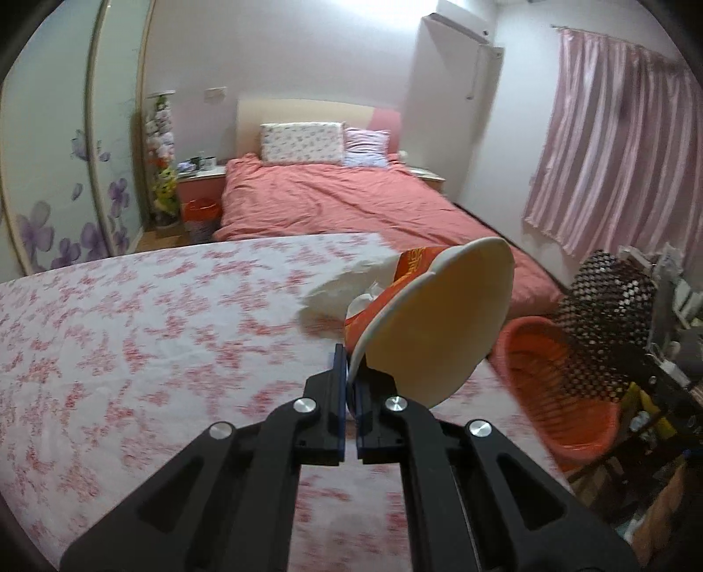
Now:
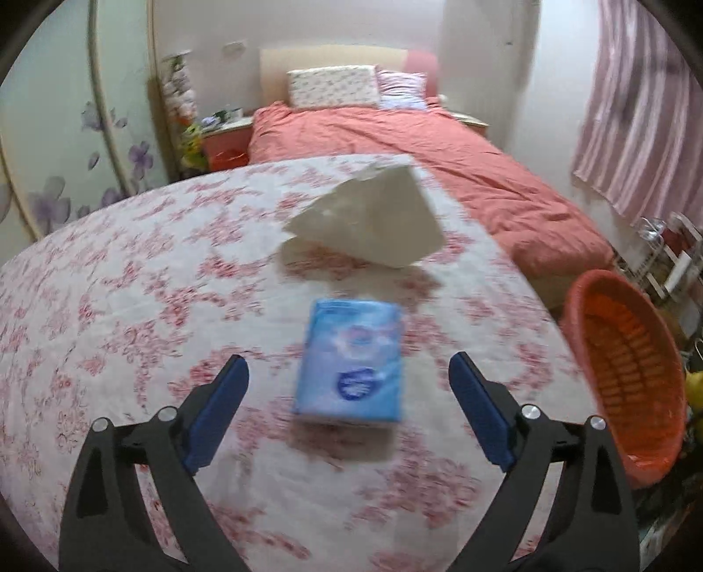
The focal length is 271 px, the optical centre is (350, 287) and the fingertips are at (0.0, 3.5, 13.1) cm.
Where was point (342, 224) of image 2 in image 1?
[343, 302]
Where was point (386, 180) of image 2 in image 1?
[375, 275]
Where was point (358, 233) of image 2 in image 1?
[354, 308]
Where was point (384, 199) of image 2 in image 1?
[374, 288]
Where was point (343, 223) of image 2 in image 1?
[344, 302]
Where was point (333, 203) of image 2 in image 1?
[337, 287]
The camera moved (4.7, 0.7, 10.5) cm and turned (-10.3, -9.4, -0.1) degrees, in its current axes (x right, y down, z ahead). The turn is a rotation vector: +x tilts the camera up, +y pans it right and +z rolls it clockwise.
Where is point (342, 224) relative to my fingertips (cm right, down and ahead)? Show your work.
Same point in image 1: (343, 302)
Lens distortion: small
With the camera's turn undone = (343, 302) rotated by (10.3, 9.4, 0.1) degrees = (388, 253)
Shift in x = 388 - 342 = 46 px
Pixels from centre = 388 - 350 = 38 px
Depth = (focal length * move right - pixels from centre * move ahead) / shift = (271 * 4.7 - 38 * 10.5) / 46 = (1273.7 - 399) / 46 = 874.7 / 46 = 19.0 cm
Right of the camera = (x - centre x) * depth / focal length = (342 - 350) * 19.0 / 271 = -0.6 cm
Down from the camera = (y - centre y) * depth / focal length = (224 - 287) * 19.0 / 271 = -4.4 cm
Offset = (right, down, depth) - fingertips = (-0.6, -4.4, 19.0) - (0.0, 3.5, 13.1) = (-0.6, -7.9, 5.9) cm
Is that point where the fingertips would close? no
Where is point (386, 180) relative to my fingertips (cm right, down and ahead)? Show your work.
Same point in image 1: (375, 275)
Lens distortion: too large to triangulate
Depth ~ 17.7 cm
Right of the camera ~ 2.5 cm
Down from the camera ~ -7.4 cm
Offset = (right, down, depth) - fingertips = (2.5, -7.4, 17.7) - (0.0, 3.5, 13.1) = (2.5, -10.9, 4.6) cm
Is that point where the fingertips would close? no
